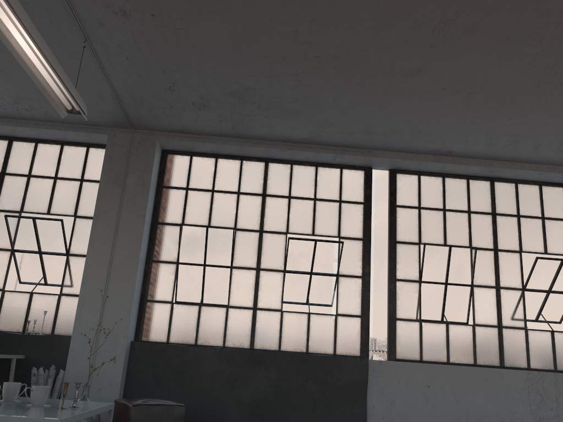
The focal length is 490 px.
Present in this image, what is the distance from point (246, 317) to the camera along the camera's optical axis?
5.43 meters

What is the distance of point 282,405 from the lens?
199 inches

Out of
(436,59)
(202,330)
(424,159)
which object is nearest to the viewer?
(436,59)

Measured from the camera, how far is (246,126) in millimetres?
5358

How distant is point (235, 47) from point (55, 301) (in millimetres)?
3408

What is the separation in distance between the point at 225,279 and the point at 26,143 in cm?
292

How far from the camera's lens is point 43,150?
5837 millimetres

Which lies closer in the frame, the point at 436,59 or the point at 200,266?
the point at 436,59

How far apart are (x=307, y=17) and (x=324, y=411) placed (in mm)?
3775

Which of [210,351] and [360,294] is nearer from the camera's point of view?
[210,351]

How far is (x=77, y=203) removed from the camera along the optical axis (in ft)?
18.6

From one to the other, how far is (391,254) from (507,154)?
5.76 ft

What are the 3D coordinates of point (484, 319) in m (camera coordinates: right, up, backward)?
(2.32, -1.09, -5.58)

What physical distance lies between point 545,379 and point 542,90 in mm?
3077

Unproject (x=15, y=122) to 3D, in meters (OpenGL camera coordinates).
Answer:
(-3.03, 1.16, -5.56)

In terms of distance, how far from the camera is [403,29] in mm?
3677

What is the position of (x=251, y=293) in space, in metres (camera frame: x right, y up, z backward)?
(-0.34, -0.78, -5.51)

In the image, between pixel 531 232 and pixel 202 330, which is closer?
pixel 202 330

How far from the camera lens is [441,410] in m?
5.15

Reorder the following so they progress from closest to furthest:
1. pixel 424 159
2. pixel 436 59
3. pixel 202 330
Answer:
pixel 436 59 < pixel 202 330 < pixel 424 159

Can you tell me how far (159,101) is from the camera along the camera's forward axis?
4.97 metres

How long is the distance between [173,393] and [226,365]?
0.61 metres

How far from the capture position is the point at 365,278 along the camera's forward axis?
18.4 feet
